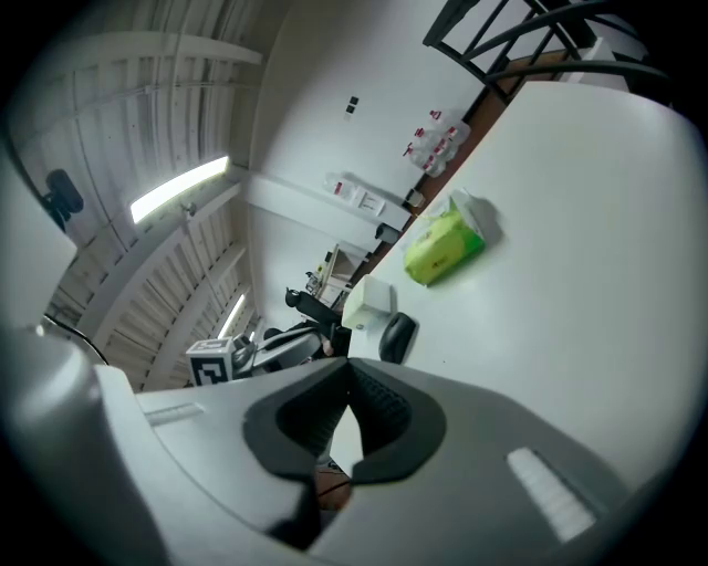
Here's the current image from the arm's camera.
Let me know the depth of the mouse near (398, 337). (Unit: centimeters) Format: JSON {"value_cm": 29}
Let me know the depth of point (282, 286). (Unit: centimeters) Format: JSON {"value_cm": 414}
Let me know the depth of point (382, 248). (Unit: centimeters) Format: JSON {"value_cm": 278}
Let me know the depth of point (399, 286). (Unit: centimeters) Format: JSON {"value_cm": 41}
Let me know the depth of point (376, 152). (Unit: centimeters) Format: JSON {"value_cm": 193}
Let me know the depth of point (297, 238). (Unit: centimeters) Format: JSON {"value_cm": 311}
